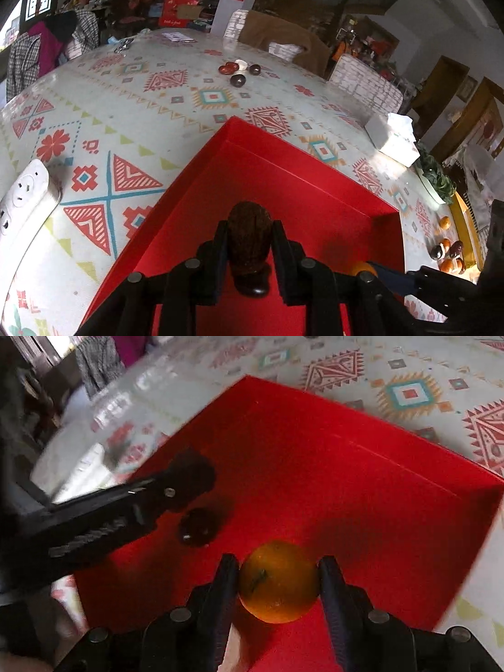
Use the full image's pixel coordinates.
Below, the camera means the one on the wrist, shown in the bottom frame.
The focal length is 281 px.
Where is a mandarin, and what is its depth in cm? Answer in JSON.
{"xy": [278, 580], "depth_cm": 10.0}
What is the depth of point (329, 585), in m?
0.092
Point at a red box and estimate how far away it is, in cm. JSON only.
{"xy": [348, 471], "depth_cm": 18.8}
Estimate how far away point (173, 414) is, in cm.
32.3
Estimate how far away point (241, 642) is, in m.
0.126
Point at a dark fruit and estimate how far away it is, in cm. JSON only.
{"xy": [198, 526], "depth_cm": 17.6}
